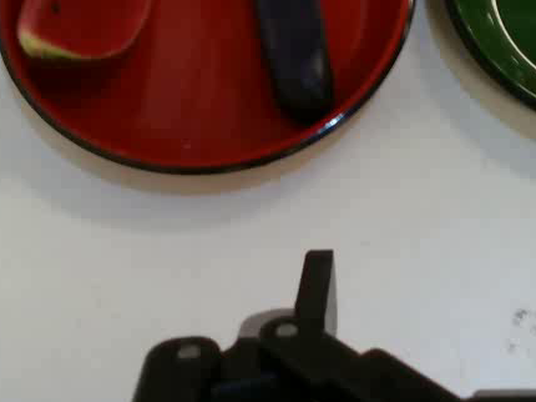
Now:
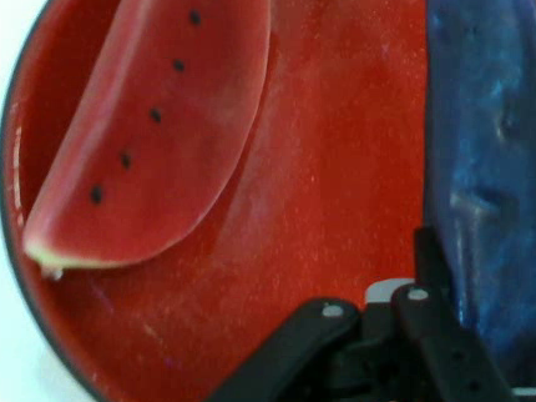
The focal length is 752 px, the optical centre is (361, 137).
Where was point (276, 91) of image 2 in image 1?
out of view
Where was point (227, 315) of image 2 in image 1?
[157, 105]
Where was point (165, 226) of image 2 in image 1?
[103, 39]
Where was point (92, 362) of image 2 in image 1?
[74, 125]
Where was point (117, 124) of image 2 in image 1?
out of view
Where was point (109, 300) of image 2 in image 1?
[80, 105]
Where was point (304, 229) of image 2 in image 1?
[198, 48]
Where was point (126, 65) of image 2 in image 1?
out of view
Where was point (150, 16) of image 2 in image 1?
out of view
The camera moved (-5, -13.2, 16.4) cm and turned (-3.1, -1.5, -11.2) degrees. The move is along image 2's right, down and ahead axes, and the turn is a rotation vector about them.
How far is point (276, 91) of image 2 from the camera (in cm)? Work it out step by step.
In image 1: out of view, so can't triangulate
Depth by eye ≈ 31.3 cm
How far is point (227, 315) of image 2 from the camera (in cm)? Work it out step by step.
In image 1: (157, 105)
Lens distortion: small
Corrected for the turn = (157, 105) rotated by (3.1, 1.5, 11.2) degrees = (191, 28)
Parallax in y = 28 − 315 = -287 px
Pixels from centre = 28 − 137 = -109 px
Depth = (focal length × move down − pixels from centre × move ahead) / parallax = (752 × (-13.2) − (-109) × 16.4) / (-287) = (-9926.4 − (-1787.6)) / (-287) = -8138.8 / (-287) = 28.4 cm
